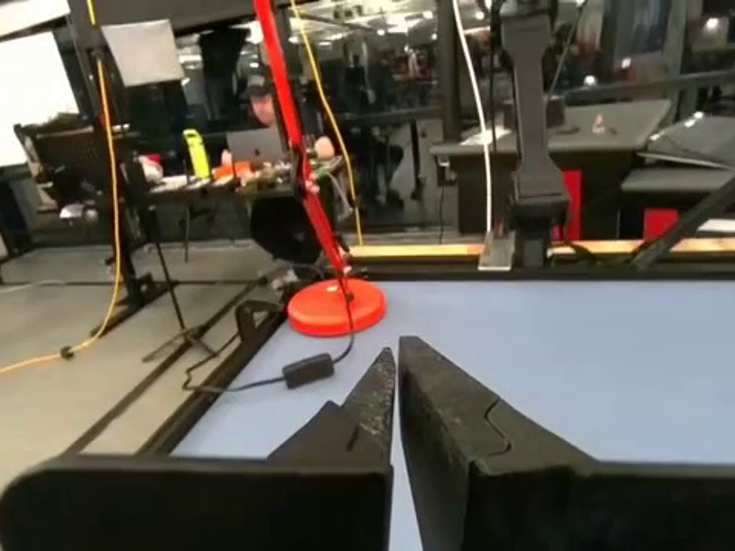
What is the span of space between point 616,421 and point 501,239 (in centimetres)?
49.5

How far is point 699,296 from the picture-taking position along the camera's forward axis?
0.655m

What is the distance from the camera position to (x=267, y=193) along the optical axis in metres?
2.293

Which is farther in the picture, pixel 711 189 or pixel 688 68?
pixel 688 68

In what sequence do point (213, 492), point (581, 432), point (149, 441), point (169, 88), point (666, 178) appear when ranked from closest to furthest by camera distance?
point (213, 492)
point (581, 432)
point (149, 441)
point (666, 178)
point (169, 88)

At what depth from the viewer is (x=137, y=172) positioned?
8.097 ft

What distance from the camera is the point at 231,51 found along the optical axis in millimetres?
3736

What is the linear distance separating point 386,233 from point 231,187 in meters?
2.141

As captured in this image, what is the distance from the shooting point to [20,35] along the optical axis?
13.506ft

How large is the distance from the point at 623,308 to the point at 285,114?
48.7 centimetres

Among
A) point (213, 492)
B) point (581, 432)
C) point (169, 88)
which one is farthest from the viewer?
point (169, 88)

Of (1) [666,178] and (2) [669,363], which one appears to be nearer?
(2) [669,363]

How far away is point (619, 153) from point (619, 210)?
0.383ft

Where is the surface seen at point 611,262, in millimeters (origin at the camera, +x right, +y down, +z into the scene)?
(369, -20, 763)

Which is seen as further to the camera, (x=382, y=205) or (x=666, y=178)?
(x=382, y=205)

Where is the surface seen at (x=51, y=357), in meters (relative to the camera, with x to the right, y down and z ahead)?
(-1.938, 0.502, 2.933)

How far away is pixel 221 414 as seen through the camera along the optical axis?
54.9 cm

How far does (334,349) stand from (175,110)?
3714 millimetres

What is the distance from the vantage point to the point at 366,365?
1.996ft

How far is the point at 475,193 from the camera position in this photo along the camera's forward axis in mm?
1306

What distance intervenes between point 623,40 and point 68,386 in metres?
2.862

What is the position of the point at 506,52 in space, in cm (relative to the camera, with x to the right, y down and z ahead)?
(20.4, -32.9, 74.1)

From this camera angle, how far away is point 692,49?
3.369 m
